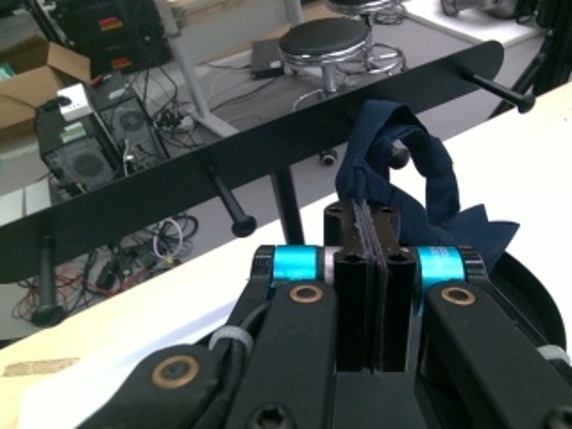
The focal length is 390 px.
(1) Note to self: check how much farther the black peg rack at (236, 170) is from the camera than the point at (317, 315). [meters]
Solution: 0.11 meters
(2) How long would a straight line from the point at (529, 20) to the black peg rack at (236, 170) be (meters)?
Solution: 2.43 meters
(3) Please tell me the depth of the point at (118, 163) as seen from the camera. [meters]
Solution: 1.40 meters
